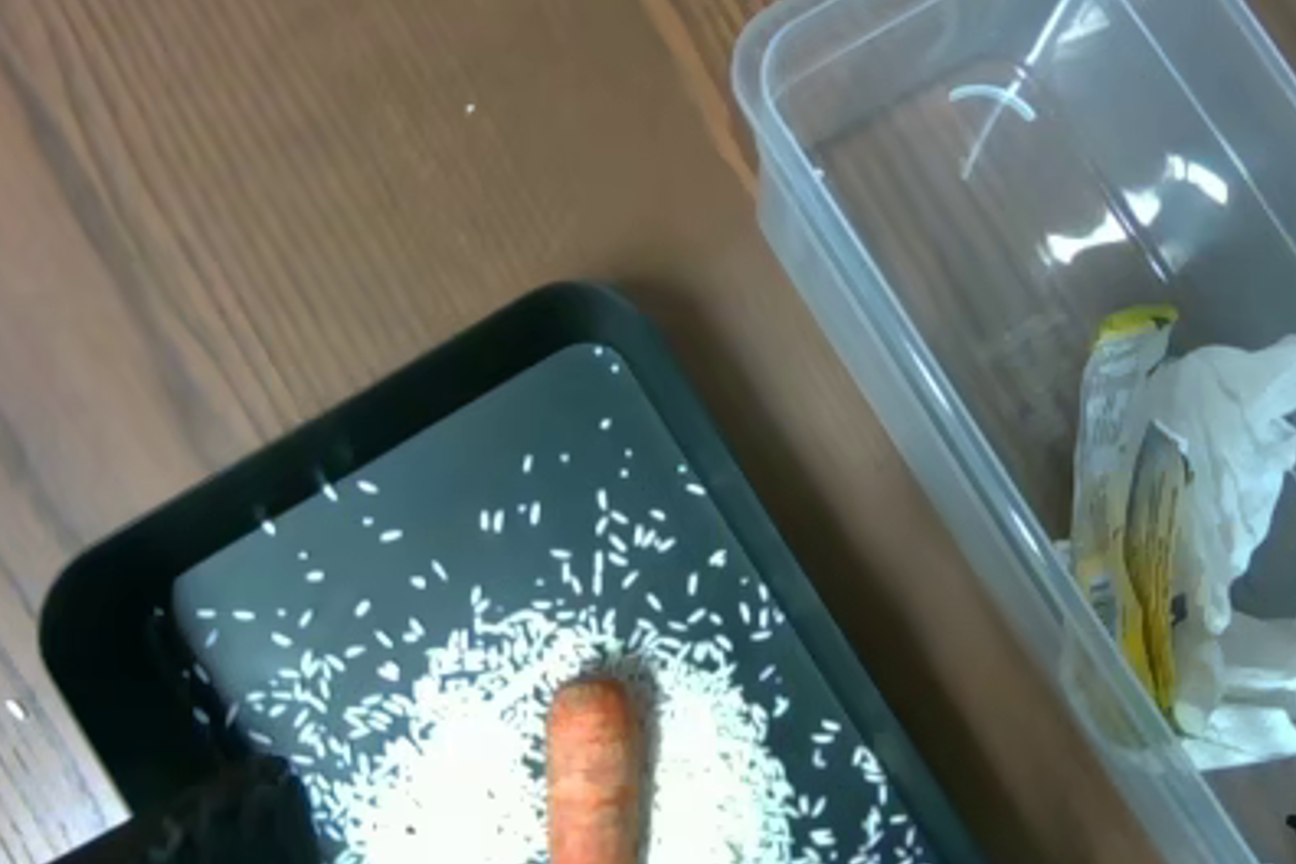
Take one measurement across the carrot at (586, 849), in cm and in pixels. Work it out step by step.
Physical size ≈ 2.5 cm
Endpoints: (551, 849), (636, 849)
Size in the image = 636 - 551 = 85 px
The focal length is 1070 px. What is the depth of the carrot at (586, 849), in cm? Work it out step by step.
Depth = focal length × physical size / size in the image = 1070 × 2.5 / 85 = 31.5 cm
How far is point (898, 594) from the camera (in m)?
0.35
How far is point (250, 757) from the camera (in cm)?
32.2
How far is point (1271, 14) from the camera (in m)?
0.40
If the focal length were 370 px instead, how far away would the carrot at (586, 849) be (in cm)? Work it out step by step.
Depth = focal length × physical size / size in the image = 370 × 2.5 / 85 = 10.9 cm
